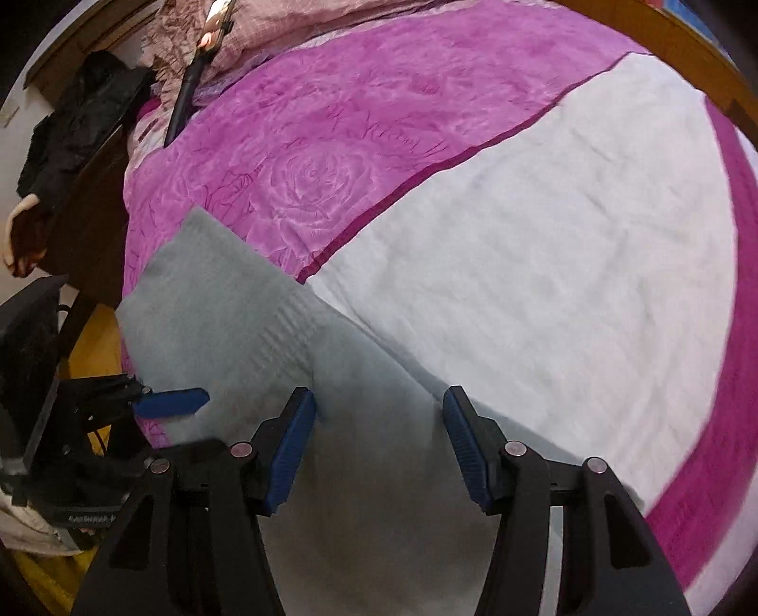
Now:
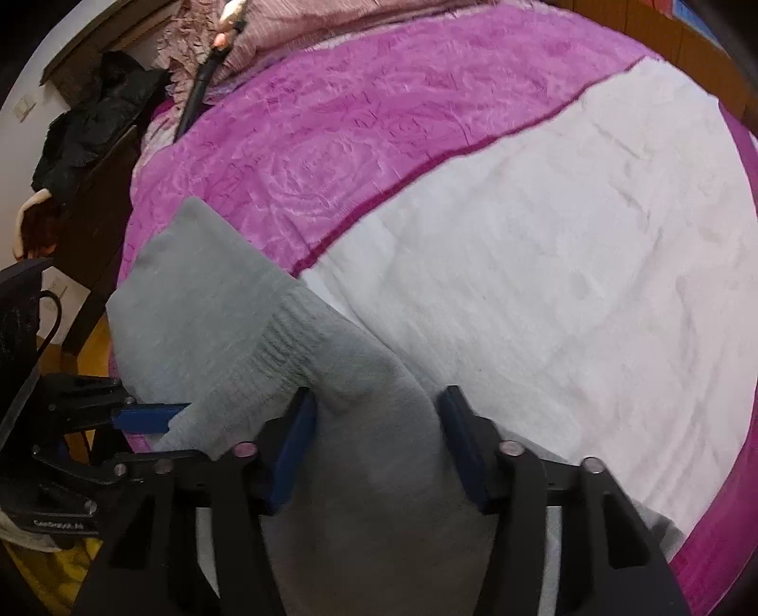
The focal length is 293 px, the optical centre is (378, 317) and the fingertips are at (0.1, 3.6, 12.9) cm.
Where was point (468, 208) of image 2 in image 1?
[451, 219]
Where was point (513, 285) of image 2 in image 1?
[489, 288]
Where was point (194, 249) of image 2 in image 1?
[204, 258]
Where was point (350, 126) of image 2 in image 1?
[343, 137]
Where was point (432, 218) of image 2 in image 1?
[420, 229]
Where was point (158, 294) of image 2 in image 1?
[171, 301]
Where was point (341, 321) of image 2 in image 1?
[341, 319]
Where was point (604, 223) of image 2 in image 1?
[573, 230]
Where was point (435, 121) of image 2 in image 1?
[420, 131]
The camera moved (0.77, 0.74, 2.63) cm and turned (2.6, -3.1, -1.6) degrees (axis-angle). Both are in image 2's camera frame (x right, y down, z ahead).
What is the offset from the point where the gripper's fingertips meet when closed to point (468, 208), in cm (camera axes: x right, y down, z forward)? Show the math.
Match in image 1: (451, 219)
Lens distortion: too large to triangulate
Depth ≈ 14.7 cm
Right of the camera ≈ 4.9 cm
Down from the camera ≈ -6.0 cm
Offset = (right, down, depth) - fingertips = (4.9, -6.0, 14.7) - (0.1, 3.6, 12.9) = (4.8, -9.6, 1.8) cm
Between the fingers? no
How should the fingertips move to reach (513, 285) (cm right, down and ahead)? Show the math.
Match in image 1: (489, 288)
Lens distortion: small
Corrected for the turn = (489, 288) rotated by (-2.6, 3.1, 1.6) degrees = (508, 304)
Shift in y = 304 - 285 = 19 px
Pixels from centre = 304 - 317 = -13 px
Depth = (focal length * move down - pixels from centre * move ahead) / shift = (293 * 0.74 - (-13) * 2.63) / 19 = (216.82 - (-34.19)) / 19 = 251.01 / 19 = 13.2 cm
Right of the camera ≈ 6.6 cm
Down from the camera ≈ -1.6 cm
Offset = (right, down, depth) - fingertips = (6.6, -1.6, 13.2) - (0.1, 3.6, 12.9) = (6.5, -5.2, 0.3) cm
Between the fingers? no
